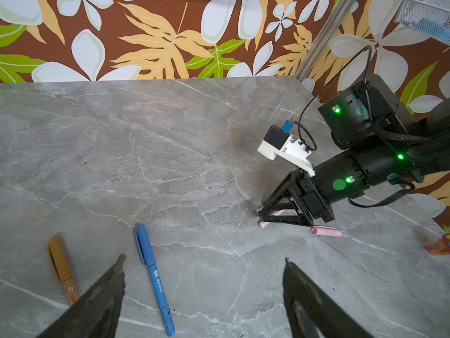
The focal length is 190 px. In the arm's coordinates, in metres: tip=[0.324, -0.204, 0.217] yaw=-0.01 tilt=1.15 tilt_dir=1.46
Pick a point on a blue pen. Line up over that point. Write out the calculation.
Blue pen: pixel (141, 235)
Where the gripper would land: (166, 309)
Gap right in the image: about -0.048 m
Gap up in the image: about 0.085 m
Image right, in the arm's axes = (cos(yaw), sin(yaw)) = (cos(-0.01), sin(-0.01)) = (1.000, -0.010)
Image up, in the arm's axes = (-sin(yaw), cos(yaw)) = (0.010, 1.000)
Move = gap right * image right + gap up * image up = -0.048 * (1.000, -0.010) + 0.085 * (0.010, 1.000) = (-0.047, 0.085) m
New position = tip + move = (0.324, -0.204) + (-0.047, 0.085) = (0.277, -0.119) m
Length of the move = sqrt((-0.047)^2 + 0.085^2) = 0.097 m
Already lined up (within 0.02 m)? 0.097 >= 0.02, so no
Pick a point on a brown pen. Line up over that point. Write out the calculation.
Brown pen: pixel (57, 252)
Where the gripper would land: (166, 309)
Gap right in the image: about -0.151 m
Gap up in the image: about 0.057 m
Image right, in the arm's axes = (cos(yaw), sin(yaw)) = (cos(-0.01), sin(-0.01)) = (1.000, -0.010)
Image up, in the arm's axes = (-sin(yaw), cos(yaw)) = (0.010, 1.000)
Move = gap right * image right + gap up * image up = -0.151 * (1.000, -0.010) + 0.057 * (0.010, 1.000) = (-0.150, 0.059) m
New position = tip + move = (0.324, -0.204) + (-0.150, 0.059) = (0.174, -0.145) m
Length of the move = sqrt((-0.150)^2 + 0.059^2) = 0.161 m
Already lined up (within 0.02 m)? 0.161 >= 0.02, so no
